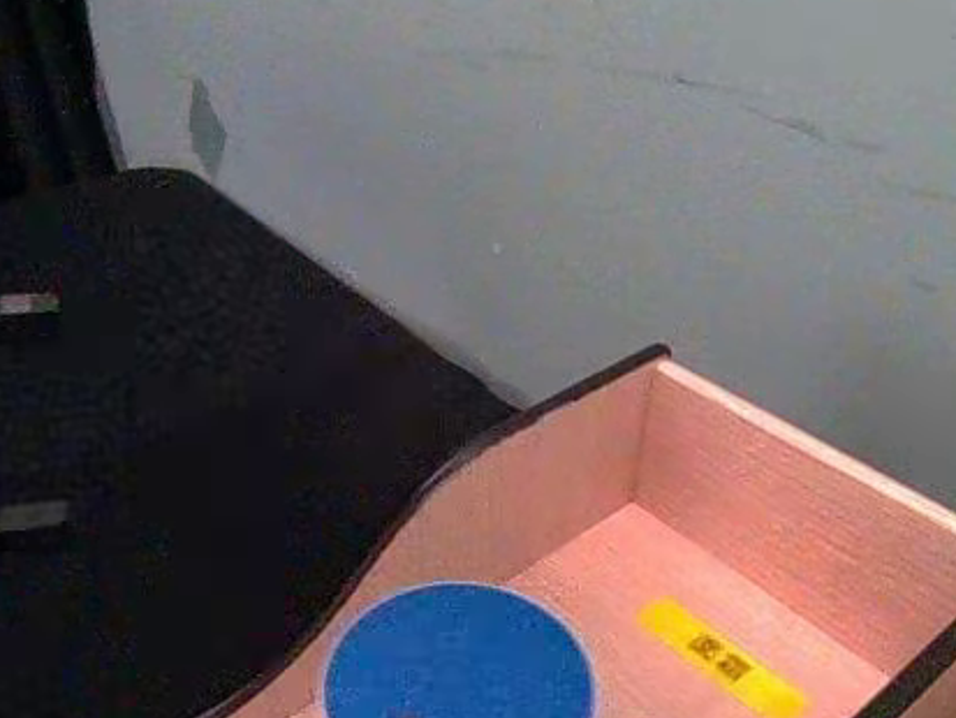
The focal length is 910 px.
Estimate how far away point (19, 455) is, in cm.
46.6
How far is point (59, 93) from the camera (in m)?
0.81
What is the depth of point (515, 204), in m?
0.42
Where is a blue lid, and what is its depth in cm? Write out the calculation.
Location: (457, 705)
Edges: (325, 694), (593, 694)
Size in the image = 593 - 325 = 268 px
Actual size: about 4.9 cm
Depth = focal length * actual size / size in the image = 910 * 4.9 / 268 = 16.6 cm
